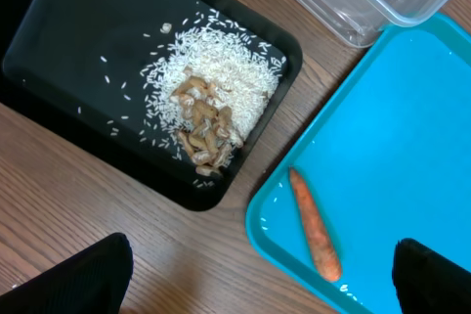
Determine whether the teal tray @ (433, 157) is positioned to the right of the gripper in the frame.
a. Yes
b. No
a
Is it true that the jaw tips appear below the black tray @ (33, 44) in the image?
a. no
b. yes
b
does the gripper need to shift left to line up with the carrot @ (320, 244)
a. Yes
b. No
b
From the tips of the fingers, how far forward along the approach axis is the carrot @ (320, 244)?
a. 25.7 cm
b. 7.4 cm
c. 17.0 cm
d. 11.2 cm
c
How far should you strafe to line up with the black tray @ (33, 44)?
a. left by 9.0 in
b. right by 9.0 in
a
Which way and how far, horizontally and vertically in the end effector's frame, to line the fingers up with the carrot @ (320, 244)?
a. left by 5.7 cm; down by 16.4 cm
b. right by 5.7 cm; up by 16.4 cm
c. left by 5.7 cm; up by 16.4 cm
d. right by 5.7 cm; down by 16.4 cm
d
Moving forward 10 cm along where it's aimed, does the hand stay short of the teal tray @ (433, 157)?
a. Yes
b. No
a
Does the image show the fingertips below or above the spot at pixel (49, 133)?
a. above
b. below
b
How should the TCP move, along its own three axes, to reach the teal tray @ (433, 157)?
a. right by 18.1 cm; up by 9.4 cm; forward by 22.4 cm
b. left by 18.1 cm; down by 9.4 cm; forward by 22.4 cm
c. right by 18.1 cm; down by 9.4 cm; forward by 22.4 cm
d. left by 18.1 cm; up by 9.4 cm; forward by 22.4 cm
c
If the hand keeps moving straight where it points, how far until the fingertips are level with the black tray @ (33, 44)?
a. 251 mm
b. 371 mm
a
